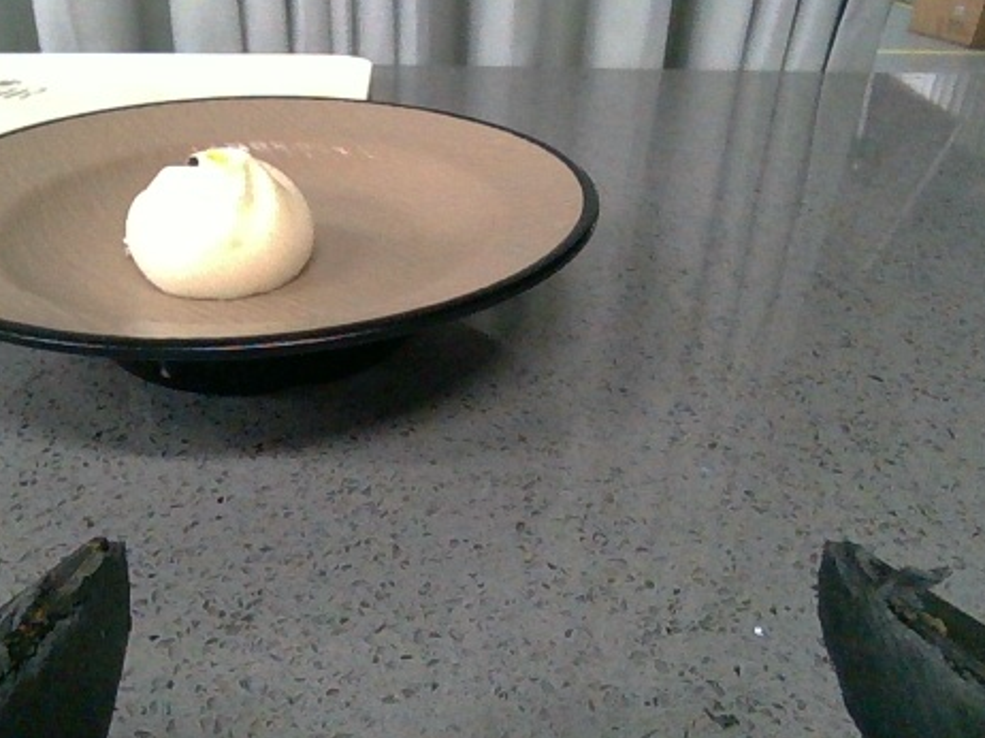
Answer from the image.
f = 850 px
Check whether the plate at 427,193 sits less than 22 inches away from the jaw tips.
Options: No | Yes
Yes

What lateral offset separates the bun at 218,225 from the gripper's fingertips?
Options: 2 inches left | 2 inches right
2 inches left

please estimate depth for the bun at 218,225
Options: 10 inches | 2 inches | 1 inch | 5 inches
10 inches

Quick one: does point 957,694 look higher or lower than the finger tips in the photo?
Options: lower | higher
lower

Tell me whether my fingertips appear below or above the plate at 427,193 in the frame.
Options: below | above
below

